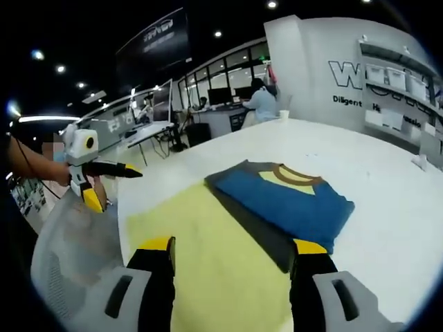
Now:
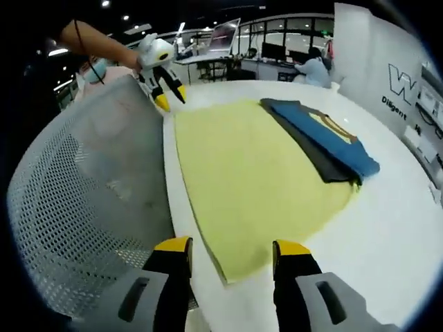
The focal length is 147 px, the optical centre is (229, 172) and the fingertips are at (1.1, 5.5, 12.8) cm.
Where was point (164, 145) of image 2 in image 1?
[122, 257]
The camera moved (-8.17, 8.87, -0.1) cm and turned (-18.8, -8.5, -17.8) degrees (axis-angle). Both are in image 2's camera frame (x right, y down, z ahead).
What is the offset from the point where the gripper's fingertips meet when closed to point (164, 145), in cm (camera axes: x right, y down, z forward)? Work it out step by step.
Match in image 1: (122, 257)
Lens distortion: too large to triangulate
Estimated depth: about 24.9 cm
Right of the camera: about -12.1 cm
Down from the camera: about -5.1 cm
From the fingertips = (right, down, depth) - fingertips = (-12.1, -5.1, 24.9) - (1.1, 5.5, 12.8) = (-13.2, -10.6, 12.1) cm
Is that point where the fingertips would close? no
